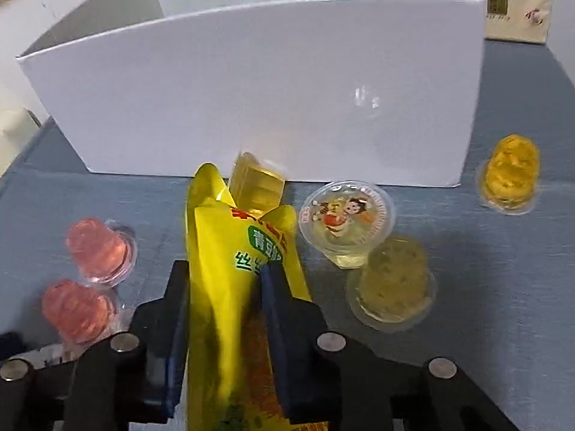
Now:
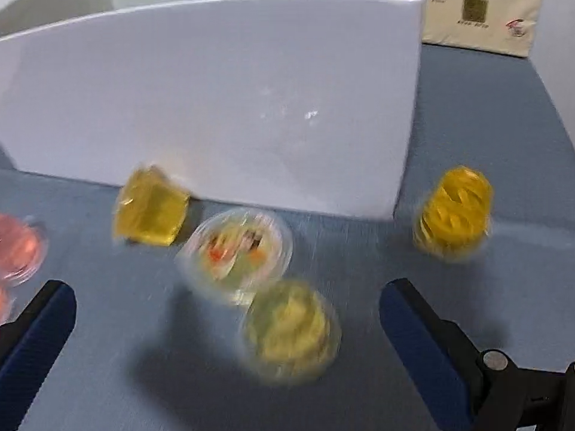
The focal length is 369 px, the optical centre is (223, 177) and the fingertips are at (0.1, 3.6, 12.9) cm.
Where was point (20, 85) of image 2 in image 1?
[96, 83]
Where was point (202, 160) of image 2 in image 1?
[290, 145]
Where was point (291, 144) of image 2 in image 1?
[369, 126]
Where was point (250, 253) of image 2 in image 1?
[359, 217]
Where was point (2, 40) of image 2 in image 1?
[78, 41]
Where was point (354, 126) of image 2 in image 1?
[430, 104]
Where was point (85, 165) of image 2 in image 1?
[163, 159]
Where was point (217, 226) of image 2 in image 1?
[322, 198]
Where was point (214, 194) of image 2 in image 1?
[300, 176]
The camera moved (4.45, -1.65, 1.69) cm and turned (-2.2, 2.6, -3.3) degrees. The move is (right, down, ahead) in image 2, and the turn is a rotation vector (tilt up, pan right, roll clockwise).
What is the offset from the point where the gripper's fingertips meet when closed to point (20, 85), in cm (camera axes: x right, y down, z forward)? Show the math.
Same point in image 1: (96, 83)
Lens distortion: too large to triangulate
Depth by eye ≈ 18.6 cm
Right of the camera ≈ -11.8 cm
Down from the camera ≈ -5.4 cm
From the fingertips = (right, down, depth) − fingertips = (-11.8, -5.4, 18.6) − (0.1, 3.6, 12.9) = (-11.9, -9.0, 5.7) cm
If I closed now, would that point be between the fingertips? no
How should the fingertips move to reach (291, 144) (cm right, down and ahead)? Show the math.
Same point in image 1: (369, 126)
Lens distortion: too large to triangulate
Depth by eye ≈ 16.0 cm
Right of the camera = (x − centre x) × depth ÷ focal length = (291 − 223) × 16.0 ÷ 369 = 2.9 cm
Down from the camera = (y − centre y) × depth ÷ focal length = (144 − 177) × 16.0 ÷ 369 = -1.4 cm
From the fingertips = (right, down, depth) − fingertips = (2.9, -1.4, 16.0) − (0.1, 3.6, 12.9) = (2.8, -5.0, 3.1) cm
If I closed now, would that point be between the fingertips? no
